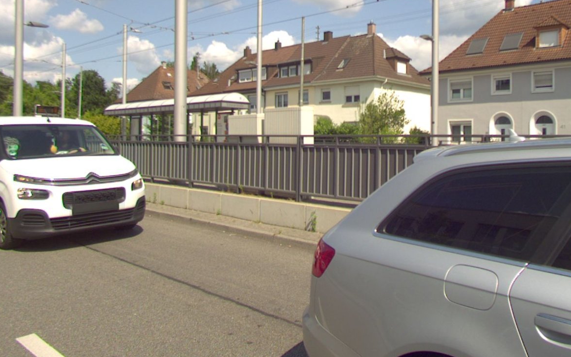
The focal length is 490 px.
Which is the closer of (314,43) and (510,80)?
(510,80)

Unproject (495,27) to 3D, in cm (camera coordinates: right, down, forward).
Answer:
(1509, -1056, 3318)

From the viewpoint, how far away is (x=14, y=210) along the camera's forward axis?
256 inches

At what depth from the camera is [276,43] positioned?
169 ft

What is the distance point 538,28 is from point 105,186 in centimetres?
3020

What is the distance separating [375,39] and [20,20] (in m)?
31.3

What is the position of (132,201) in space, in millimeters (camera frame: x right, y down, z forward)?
(-2153, 308, 7169)

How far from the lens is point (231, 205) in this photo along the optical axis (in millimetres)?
8057

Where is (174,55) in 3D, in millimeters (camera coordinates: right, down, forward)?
(-2182, -2371, 9671)

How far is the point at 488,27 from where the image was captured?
33.7 m

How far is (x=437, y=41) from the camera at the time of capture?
16850 mm

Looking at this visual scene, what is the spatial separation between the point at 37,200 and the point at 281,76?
135ft

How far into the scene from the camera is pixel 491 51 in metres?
31.4

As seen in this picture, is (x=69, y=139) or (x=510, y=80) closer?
(x=69, y=139)

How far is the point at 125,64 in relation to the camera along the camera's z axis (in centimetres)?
3377

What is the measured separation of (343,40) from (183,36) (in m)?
37.2

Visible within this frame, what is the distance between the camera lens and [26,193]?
6705mm

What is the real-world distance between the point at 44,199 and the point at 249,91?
41979 mm

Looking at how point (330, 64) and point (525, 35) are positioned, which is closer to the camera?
point (525, 35)

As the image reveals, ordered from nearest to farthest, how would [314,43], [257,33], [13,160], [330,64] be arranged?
1. [13,160]
2. [257,33]
3. [330,64]
4. [314,43]

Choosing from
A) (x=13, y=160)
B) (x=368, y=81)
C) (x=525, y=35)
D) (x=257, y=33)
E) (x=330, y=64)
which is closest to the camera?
(x=13, y=160)

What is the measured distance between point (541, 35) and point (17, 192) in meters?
31.1

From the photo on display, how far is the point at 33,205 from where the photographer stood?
6.39m
